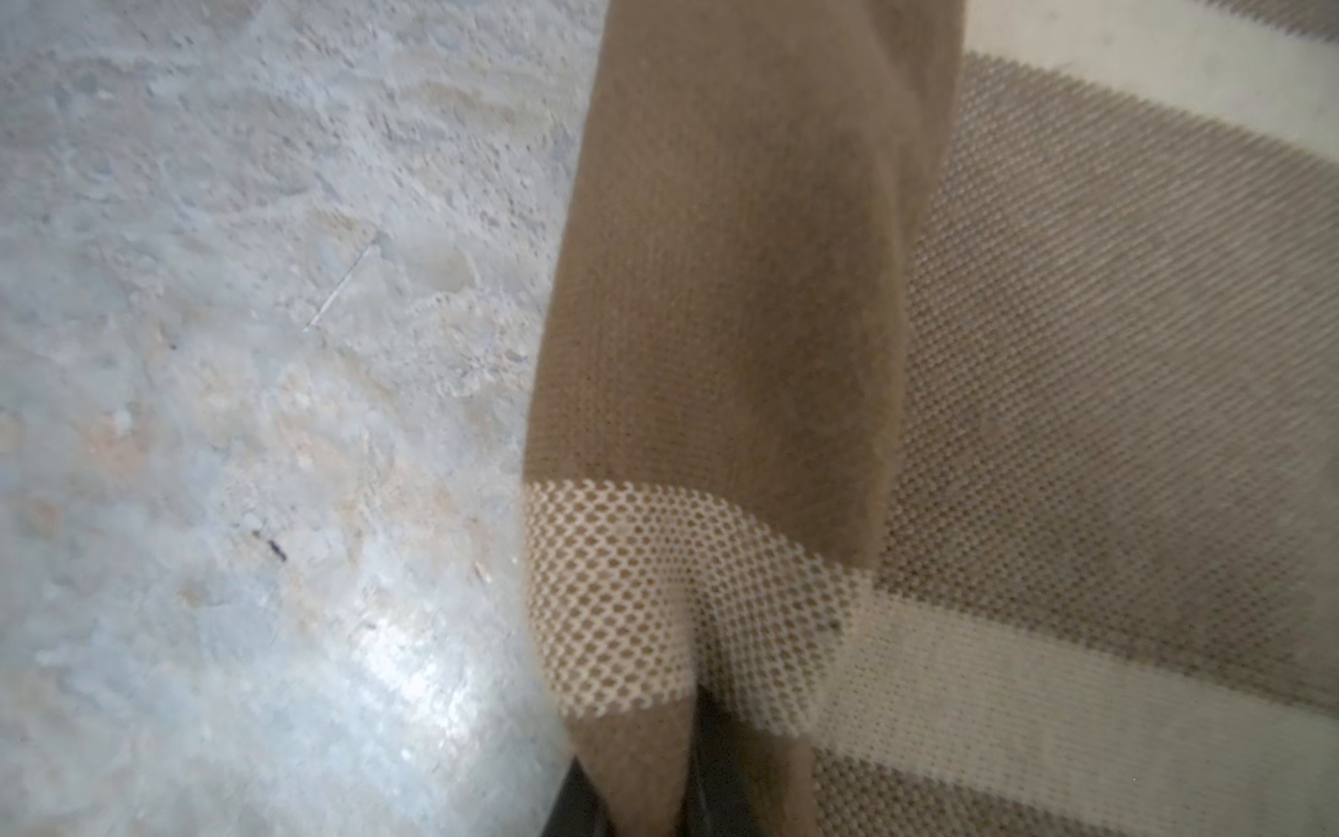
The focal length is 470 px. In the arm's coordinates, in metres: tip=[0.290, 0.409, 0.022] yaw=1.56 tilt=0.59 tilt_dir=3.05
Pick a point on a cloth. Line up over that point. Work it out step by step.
Cloth: pixel (932, 483)
Going straight down, the gripper lands at: (657, 701)
Gap right in the image ≈ 0.055 m
Gap up in the image ≈ 0.042 m
Image right, in the arm's axes = (cos(yaw), sin(yaw)) = (cos(1.56), sin(1.56)) = (0.011, 1.000)
Image up, in the arm's axes = (-sin(yaw), cos(yaw)) = (-1.000, 0.011)
Move = gap right × image right + gap up × image up = 0.055 × (0.011, 1.000) + 0.042 × (-1.000, 0.011) = (-0.041, 0.055) m
Goal = tip + move = (0.290, 0.409) + (-0.041, 0.055) = (0.249, 0.464) m
Distance to move = √((-0.041)² + 0.055²) = 0.069 m
Lined up before the move (within 0.02 m)? 0.069 ≥ 0.02, so no
